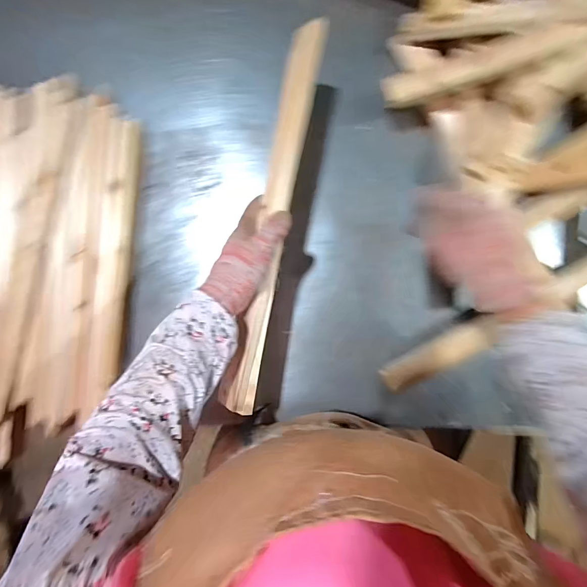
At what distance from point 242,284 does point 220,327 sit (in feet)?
0.174

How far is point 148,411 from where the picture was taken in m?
0.328

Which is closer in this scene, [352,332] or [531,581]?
[531,581]

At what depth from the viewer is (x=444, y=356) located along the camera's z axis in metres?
0.517

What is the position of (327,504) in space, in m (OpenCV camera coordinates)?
(0.017, 0.102, 0.169)

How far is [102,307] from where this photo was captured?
535mm

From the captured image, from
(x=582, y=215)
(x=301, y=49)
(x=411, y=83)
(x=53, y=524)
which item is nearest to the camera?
(x=53, y=524)

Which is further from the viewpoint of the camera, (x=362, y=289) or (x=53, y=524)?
(x=362, y=289)

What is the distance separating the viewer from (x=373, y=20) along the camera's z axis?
1.712ft

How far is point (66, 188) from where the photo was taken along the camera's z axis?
1.730 ft

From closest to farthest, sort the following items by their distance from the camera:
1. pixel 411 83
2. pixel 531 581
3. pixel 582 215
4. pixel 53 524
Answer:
1. pixel 531 581
2. pixel 53 524
3. pixel 411 83
4. pixel 582 215

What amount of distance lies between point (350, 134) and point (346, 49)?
12.2 centimetres

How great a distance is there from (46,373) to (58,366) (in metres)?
0.021

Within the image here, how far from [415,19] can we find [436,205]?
0.279 meters

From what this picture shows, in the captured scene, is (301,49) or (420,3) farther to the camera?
(420,3)

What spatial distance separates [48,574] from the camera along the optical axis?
0.687 feet

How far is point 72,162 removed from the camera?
52.5 centimetres

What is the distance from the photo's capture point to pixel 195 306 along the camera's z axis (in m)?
0.369

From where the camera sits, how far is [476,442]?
3.246 feet

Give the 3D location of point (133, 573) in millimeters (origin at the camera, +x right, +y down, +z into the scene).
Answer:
(-93, 163, 203)

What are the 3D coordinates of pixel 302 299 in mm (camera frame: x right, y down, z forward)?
(15, 10, 573)

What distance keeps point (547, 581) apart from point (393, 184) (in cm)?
51.0

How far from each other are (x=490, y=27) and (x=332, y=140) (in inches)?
10.36
